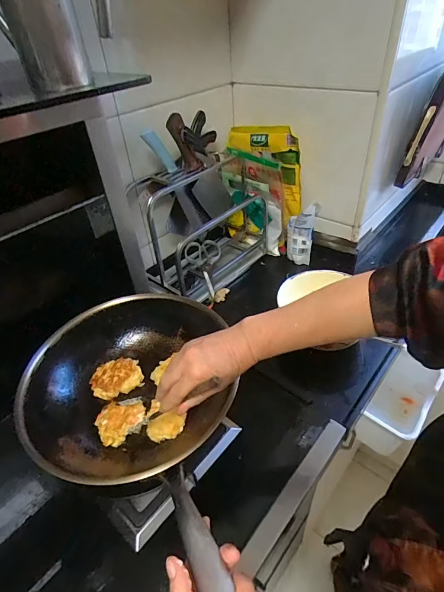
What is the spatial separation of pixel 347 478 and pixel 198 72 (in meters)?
1.483

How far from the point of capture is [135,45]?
1088mm

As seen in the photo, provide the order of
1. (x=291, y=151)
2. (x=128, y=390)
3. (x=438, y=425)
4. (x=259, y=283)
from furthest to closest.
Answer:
(x=259, y=283) → (x=291, y=151) → (x=128, y=390) → (x=438, y=425)

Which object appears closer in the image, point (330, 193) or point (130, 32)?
point (330, 193)

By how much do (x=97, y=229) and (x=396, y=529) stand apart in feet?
1.994

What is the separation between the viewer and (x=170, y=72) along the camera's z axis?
117.0 cm

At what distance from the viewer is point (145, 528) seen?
1.591 ft

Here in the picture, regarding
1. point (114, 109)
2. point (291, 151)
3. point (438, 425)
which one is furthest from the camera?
point (291, 151)

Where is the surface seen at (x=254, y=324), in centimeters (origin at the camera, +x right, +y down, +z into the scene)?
(4.1, 3.5, 42.6)

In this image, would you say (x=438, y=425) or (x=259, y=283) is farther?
(x=259, y=283)

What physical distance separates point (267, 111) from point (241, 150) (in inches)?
5.55

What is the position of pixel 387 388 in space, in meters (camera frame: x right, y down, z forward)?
(0.395, 0.221, 0.821)

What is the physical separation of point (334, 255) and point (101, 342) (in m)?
0.631

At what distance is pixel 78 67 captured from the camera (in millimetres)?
420

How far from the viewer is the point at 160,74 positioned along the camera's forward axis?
1195mm

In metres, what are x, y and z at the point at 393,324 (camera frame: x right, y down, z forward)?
(0.188, 0.032, 0.378)

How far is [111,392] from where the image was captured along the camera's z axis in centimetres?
57.9

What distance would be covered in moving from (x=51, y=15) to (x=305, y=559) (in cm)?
138.1

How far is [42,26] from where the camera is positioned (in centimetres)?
38.5

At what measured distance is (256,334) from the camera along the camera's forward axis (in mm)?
419

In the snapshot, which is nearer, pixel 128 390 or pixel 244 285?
pixel 128 390

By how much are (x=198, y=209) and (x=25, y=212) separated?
0.385 metres

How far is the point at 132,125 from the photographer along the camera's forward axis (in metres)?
0.740
